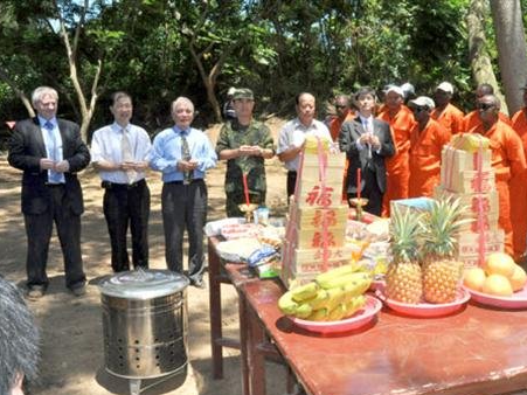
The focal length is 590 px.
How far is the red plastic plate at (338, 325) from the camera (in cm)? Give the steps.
Opposite edges: (297, 326), (381, 303)
Actual span ≈ 27.9 cm
Apparent span = sqrt((381 - 297)^2 + (326 - 303)^2) = 87 px
Distance = focal length * actual span / apparent span = 590 * 27.9 / 87 = 189.2 cm
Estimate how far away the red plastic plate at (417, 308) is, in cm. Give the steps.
Opposite edges: (375, 295), (470, 294)
Actual span ≈ 32.2 cm
Apparent span = sqrt((470 - 375)^2 + (295 - 294)^2) = 95 px
Distance = focal length * actual span / apparent span = 590 * 32.2 / 95 = 200.0 cm
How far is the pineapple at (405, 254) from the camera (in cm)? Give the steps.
Opposite edges: (408, 207), (402, 303)
Actual span ≈ 32.8 cm
Apparent span = sqrt((408 - 402)^2 + (303 - 207)^2) = 96 px
Distance = focal length * actual span / apparent span = 590 * 32.8 / 96 = 201.6 cm
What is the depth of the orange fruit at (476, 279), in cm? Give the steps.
Opposite edges: (474, 267), (474, 290)
Actual span ≈ 8.7 cm
Apparent span = 290 - 267 = 23 px
Distance = focal length * actual span / apparent span = 590 * 8.7 / 23 = 223.2 cm
